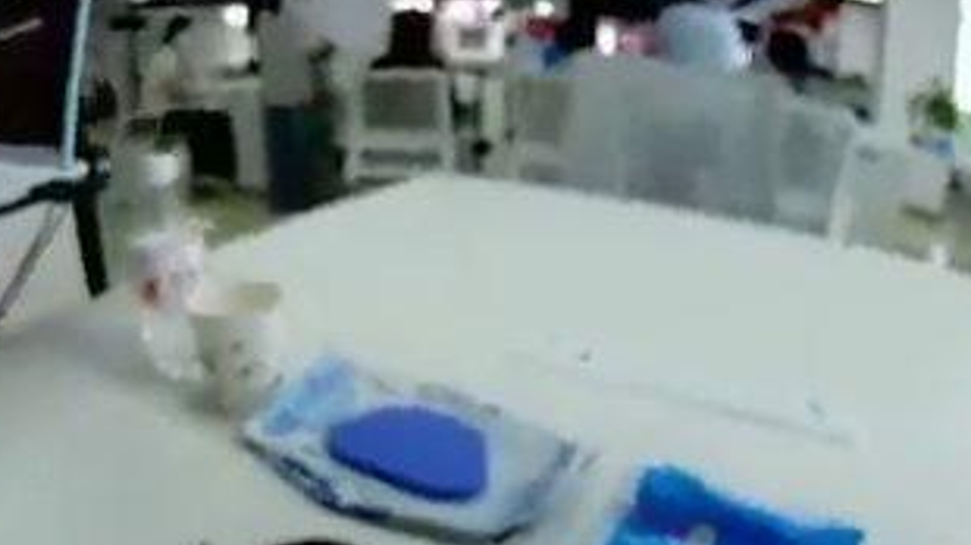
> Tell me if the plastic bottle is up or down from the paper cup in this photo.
up
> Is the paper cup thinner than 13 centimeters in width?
yes
